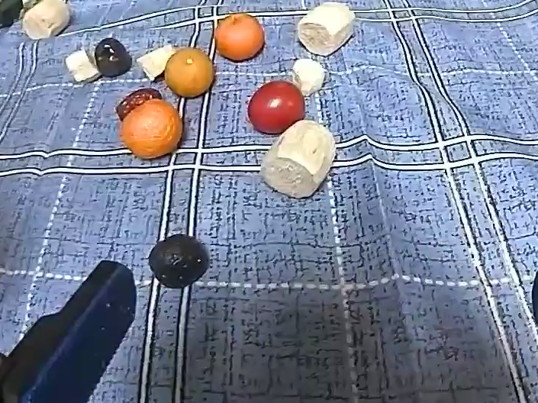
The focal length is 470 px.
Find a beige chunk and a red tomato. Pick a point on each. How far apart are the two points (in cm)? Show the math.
Beige chunk: at (297, 160), depth ~ 22.0 cm
Red tomato: at (276, 105), depth ~ 25.8 cm
Difference in the image plane ~ 3.1 cm
Depth difference = 25.8 - 22.0 = 3.8 cm
Total distance = sqrt(difference in the image plane**2 + depth difference**2) = sqrt(3.1**2 + 3.8**2) = 4.9 cm
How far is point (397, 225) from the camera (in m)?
0.224
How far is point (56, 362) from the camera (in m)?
0.064
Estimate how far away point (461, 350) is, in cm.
17.4
